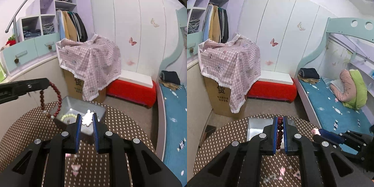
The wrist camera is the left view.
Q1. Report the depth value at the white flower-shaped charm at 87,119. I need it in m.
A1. Roughly 0.124 m.

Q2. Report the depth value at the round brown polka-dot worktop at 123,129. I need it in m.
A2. Roughly 0.256 m.

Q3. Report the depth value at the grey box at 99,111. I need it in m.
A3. Roughly 0.251 m.

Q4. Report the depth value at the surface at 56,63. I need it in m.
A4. Roughly 0.956 m.

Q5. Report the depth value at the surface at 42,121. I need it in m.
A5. Roughly 0.286 m.

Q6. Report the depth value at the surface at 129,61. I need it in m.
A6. Roughly 1.313 m.

